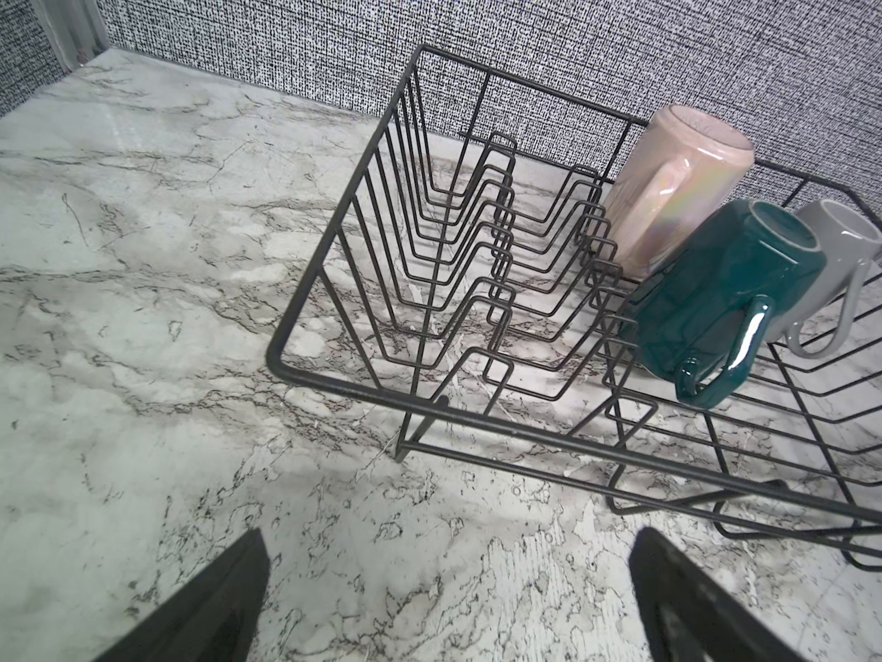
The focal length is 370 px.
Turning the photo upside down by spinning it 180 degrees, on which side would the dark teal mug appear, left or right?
left
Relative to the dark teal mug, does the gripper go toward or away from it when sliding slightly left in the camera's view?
away from
